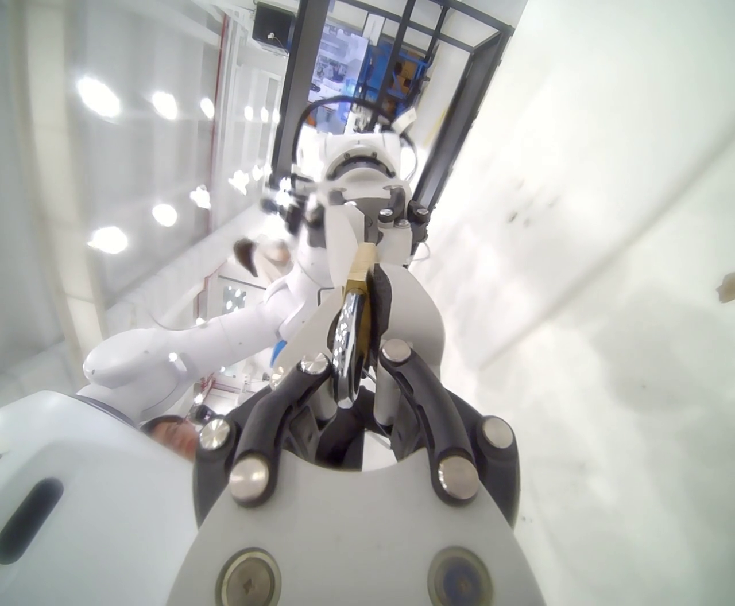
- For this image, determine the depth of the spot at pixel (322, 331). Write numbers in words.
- Ten centimetres.
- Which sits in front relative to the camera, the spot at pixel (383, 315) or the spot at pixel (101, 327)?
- The spot at pixel (383, 315).
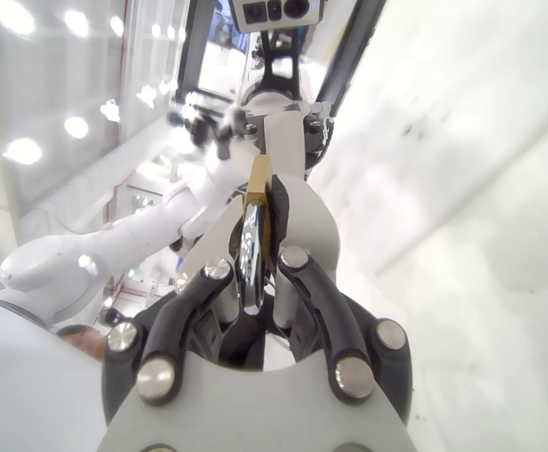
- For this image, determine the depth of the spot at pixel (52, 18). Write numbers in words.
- Two hundred ninety-one centimetres.
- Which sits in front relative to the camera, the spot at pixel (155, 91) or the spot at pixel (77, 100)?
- The spot at pixel (77, 100).
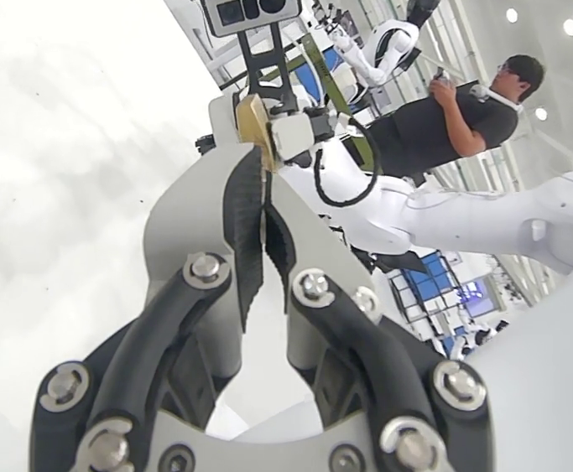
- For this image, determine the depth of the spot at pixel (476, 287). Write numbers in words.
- Five hundred seventeen centimetres.
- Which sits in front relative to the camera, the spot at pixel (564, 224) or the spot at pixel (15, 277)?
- The spot at pixel (15, 277).
